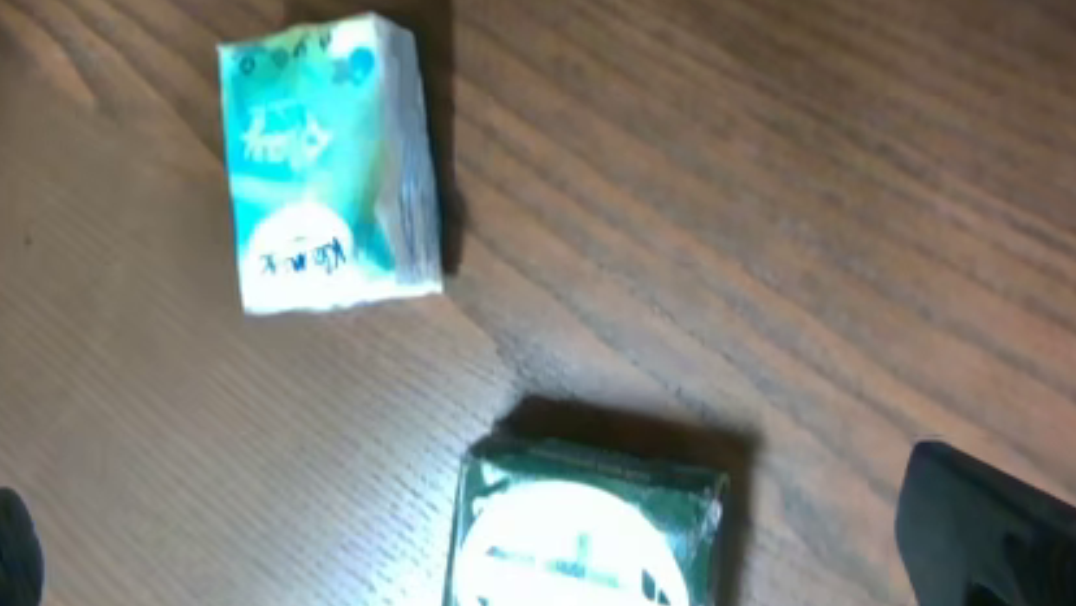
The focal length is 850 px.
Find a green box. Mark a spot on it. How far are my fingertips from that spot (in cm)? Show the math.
Where the fingertips would meet: at (442, 545), depth ≈ 9.5 cm
Green box: at (583, 560), depth ≈ 19.8 cm
Forward = object depth − fingertip depth = 19.8 − 9.5 = 10.3 cm
Right of the fingertips ≈ 3.3 cm
Down from the fingertips ≈ 4.2 cm
Distance = √(forward² + right² + down²) = √(10.3² + 3.3² + 4.2²) = 11.6 cm
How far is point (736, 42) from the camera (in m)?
0.209
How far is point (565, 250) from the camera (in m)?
0.226
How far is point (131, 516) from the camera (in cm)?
28.2
